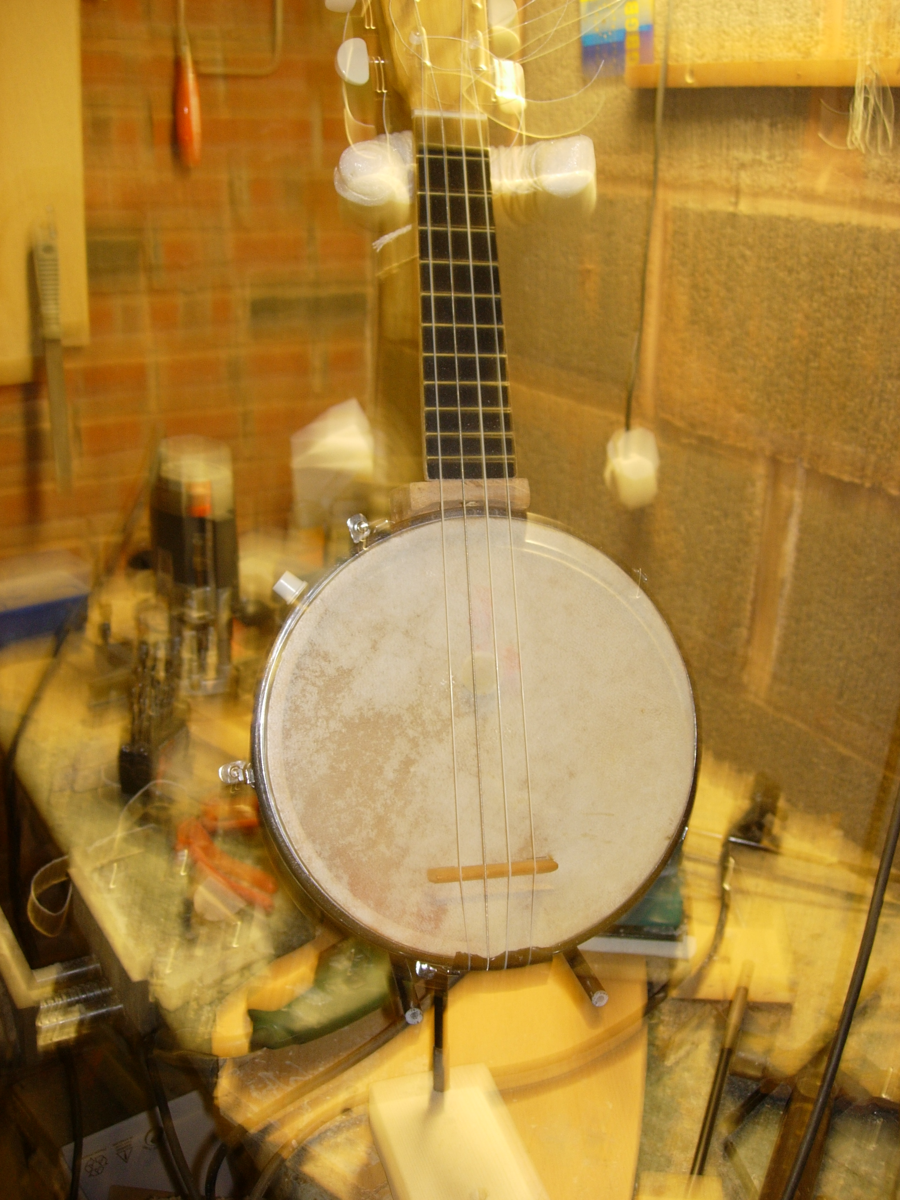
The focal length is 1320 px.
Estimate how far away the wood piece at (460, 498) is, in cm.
62.5
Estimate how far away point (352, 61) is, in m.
0.635
